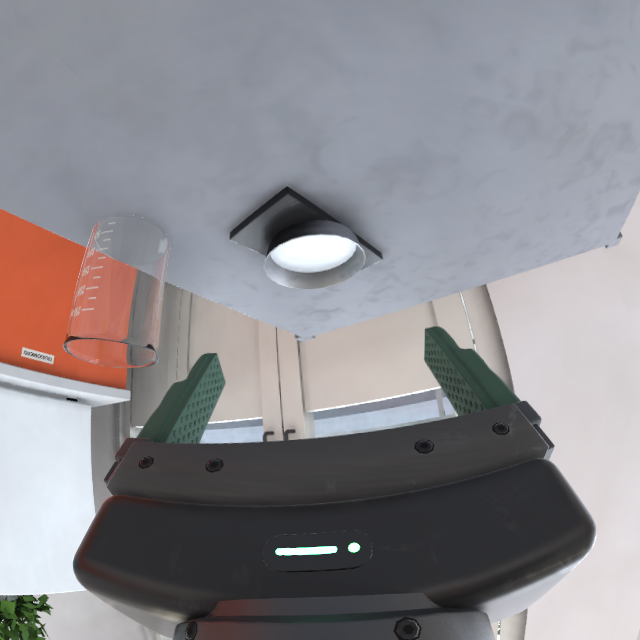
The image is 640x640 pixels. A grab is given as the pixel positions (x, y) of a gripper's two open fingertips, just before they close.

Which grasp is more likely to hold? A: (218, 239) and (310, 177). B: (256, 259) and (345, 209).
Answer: B

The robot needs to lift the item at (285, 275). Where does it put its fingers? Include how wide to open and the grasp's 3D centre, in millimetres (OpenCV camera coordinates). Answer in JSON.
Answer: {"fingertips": [[263, 259], [354, 214]], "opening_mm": 90, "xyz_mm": [-12, -65, 240]}

